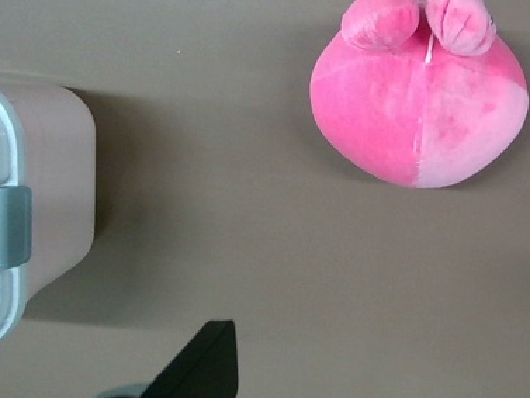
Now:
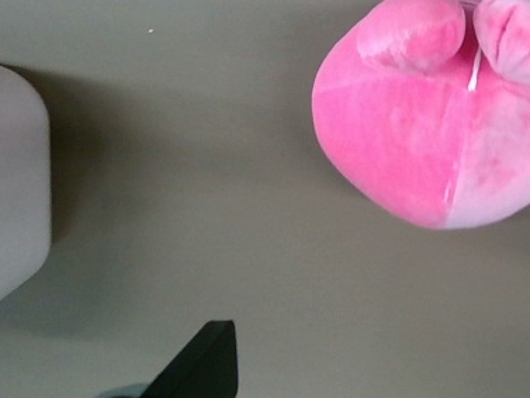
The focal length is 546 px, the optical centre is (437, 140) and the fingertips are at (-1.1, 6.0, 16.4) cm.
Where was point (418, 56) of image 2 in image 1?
[384, 33]
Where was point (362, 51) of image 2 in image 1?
[345, 35]
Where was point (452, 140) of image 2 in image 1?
[416, 102]
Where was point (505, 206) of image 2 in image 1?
[464, 161]
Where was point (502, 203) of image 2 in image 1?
[461, 158]
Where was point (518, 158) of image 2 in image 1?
[469, 117]
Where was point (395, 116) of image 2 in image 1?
[373, 88]
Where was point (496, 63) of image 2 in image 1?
[442, 38]
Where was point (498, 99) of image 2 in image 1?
[448, 69]
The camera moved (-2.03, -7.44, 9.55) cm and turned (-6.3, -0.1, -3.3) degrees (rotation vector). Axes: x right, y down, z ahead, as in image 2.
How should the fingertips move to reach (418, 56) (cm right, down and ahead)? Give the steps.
Same point in image 1: (384, 33)
Lens distortion: small
With the camera's turn undone = (384, 33) rotated by (6.3, 0.1, 3.3) degrees = (392, -34)
Parallax in y = -34 - 56 = -90 px
Pixels from centre = -34 - 140 = -174 px
Depth = (focal length · move down - pixels from centre · move ahead) / parallax = (546 · (-7.44) - (-174) · 9.55) / (-90) = (-4062.24 - (-1661.7)) / (-90) = -2400.54 / (-90) = 26.7 cm
Right of the camera = (x - centre x) · depth / focal length = (418 - 437) · 26.7 / 546 = -0.9 cm
Down from the camera = (y - centre y) · depth / focal length = (56 - 140) · 26.7 / 546 = -4.1 cm
From the fingertips = (right, down, depth) - fingertips = (-0.9, -4.1, 26.7) - (-1.1, 6.0, 16.4) = (0.2, -10.1, 10.3) cm
Between the fingers? no
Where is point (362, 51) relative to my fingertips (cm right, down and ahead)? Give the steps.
Same point in image 1: (345, 35)
Lens distortion: small
With the camera's turn undone = (345, 35) rotated by (6.3, 0.1, 3.3) degrees = (352, -34)
Parallax in y = -34 - 51 = -85 px
Pixels from centre = -34 - 140 = -174 px
Depth = (focal length · move down - pixels from centre · move ahead) / parallax = (546 · (-7.44) - (-174) · 9.55) / (-85) = (-4062.24 - (-1661.7)) / (-85) = -2400.54 / (-85) = 28.2 cm
Right of the camera = (x - centre x) · depth / focal length = (362 - 437) · 28.2 / 546 = -3.9 cm
Down from the camera = (y - centre y) · depth / focal length = (51 - 140) · 28.2 / 546 = -4.6 cm
From the fingertips = (right, down, depth) - fingertips = (-3.9, -4.6, 28.2) - (-1.1, 6.0, 16.4) = (-2.8, -10.6, 11.8) cm
Between the fingers? no
